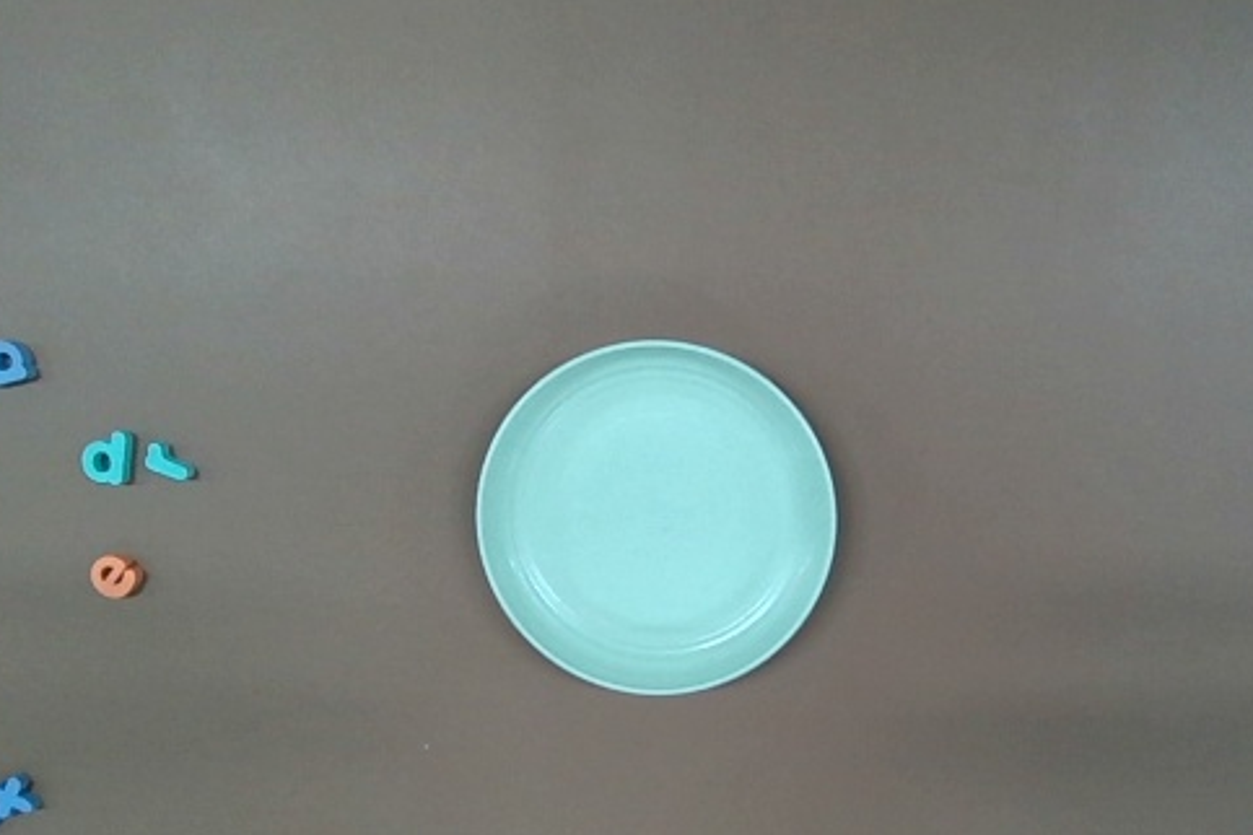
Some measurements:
The physical width of the blue plate comes out to twenty centimetres.
The depth of the blue plate is fifty-seven centimetres.
